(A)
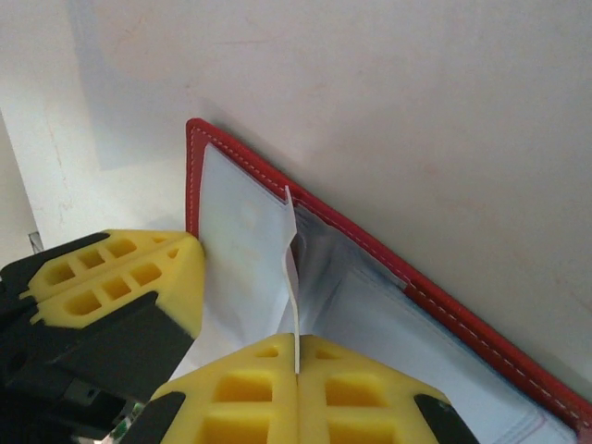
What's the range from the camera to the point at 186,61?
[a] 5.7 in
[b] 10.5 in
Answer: [a]
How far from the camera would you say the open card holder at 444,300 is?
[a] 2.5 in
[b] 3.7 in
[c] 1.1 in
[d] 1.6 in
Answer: [b]
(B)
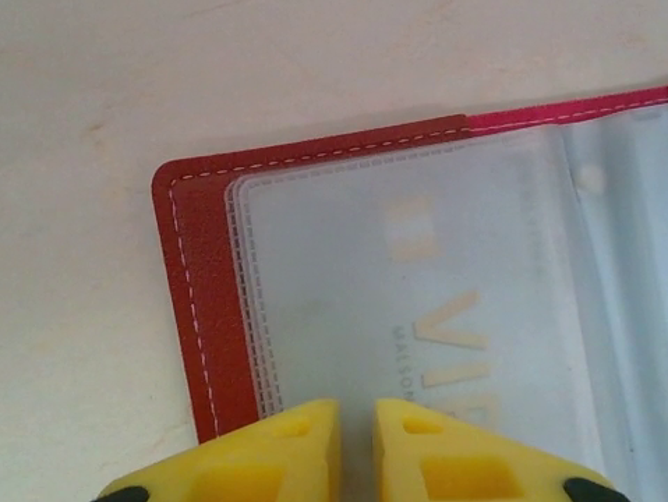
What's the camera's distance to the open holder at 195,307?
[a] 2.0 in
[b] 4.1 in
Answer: [b]
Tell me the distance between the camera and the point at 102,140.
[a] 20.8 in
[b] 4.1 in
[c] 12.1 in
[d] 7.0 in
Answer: [b]
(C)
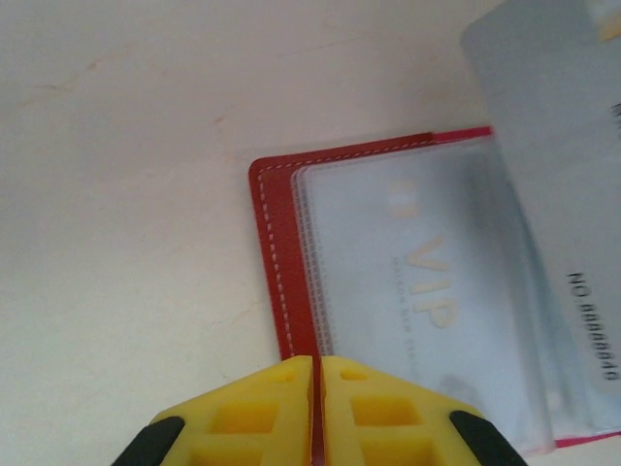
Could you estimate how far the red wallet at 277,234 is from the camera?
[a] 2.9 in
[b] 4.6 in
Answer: [b]
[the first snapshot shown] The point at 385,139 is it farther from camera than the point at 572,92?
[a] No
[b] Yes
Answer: [b]
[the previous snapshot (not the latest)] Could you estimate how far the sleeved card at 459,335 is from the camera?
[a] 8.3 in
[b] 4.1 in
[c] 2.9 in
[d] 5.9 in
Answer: [b]
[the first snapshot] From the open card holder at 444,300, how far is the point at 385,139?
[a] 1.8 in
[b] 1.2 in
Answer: [a]
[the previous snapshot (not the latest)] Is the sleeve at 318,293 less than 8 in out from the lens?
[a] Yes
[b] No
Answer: [a]
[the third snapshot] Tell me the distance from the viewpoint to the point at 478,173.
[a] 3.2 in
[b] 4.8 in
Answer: [b]
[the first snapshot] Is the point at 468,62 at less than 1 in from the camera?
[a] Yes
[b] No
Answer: [b]
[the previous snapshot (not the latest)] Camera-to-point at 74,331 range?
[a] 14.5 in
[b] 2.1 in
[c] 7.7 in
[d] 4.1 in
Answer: [d]
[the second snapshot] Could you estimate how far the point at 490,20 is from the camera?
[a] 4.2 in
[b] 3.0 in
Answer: [a]
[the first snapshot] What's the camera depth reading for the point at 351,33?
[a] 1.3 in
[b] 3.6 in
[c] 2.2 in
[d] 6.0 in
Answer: [b]
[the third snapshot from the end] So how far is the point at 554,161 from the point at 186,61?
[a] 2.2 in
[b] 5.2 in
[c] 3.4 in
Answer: [b]
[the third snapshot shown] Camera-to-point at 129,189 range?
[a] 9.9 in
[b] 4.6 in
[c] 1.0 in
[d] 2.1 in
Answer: [b]
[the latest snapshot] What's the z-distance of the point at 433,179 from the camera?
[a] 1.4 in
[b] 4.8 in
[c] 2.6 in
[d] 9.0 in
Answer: [b]
